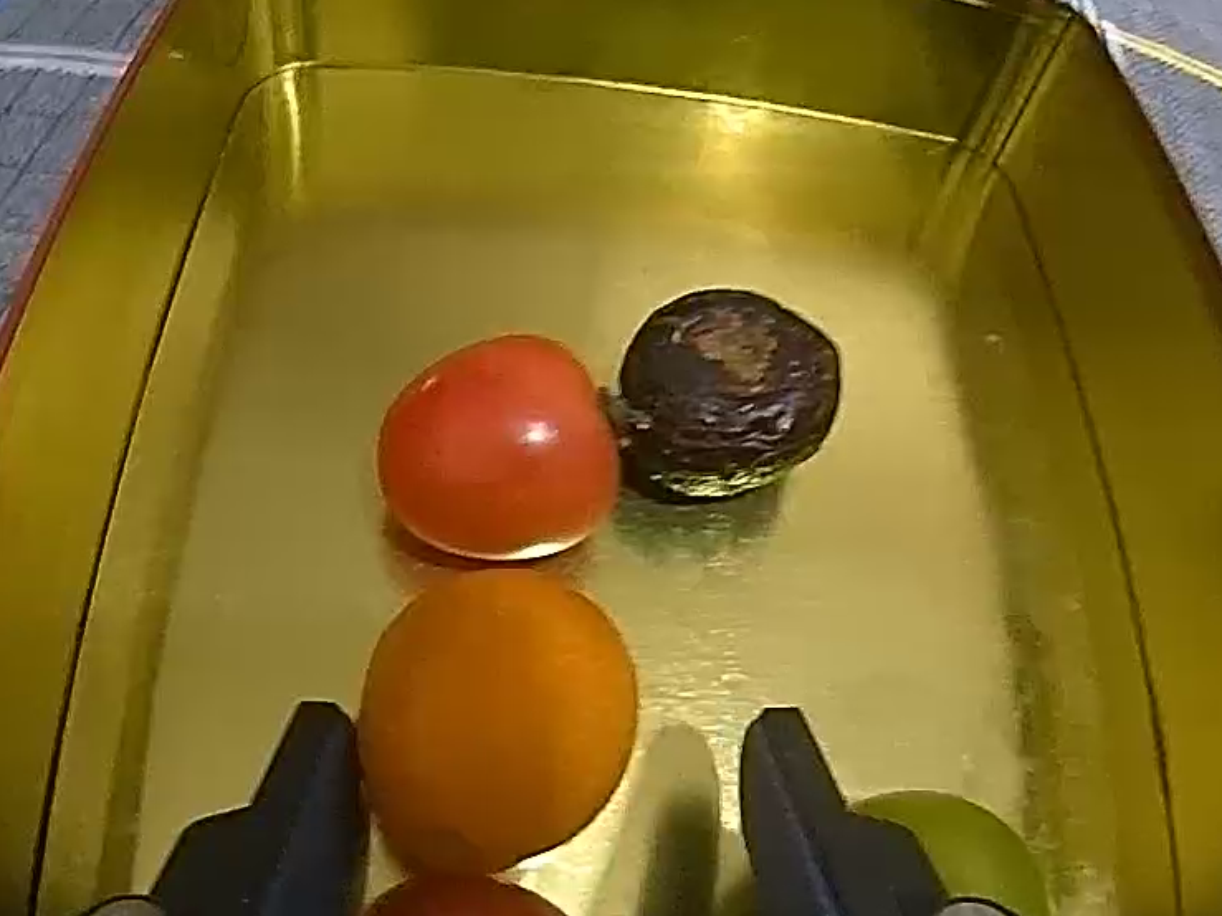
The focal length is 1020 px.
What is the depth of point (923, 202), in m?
0.207
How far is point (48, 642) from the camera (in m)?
0.127
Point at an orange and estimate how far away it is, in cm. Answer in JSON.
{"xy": [498, 715], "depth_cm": 9.5}
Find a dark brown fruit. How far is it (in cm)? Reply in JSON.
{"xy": [726, 394], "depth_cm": 14.8}
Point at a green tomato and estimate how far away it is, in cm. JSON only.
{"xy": [966, 842], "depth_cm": 10.9}
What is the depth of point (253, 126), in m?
0.194
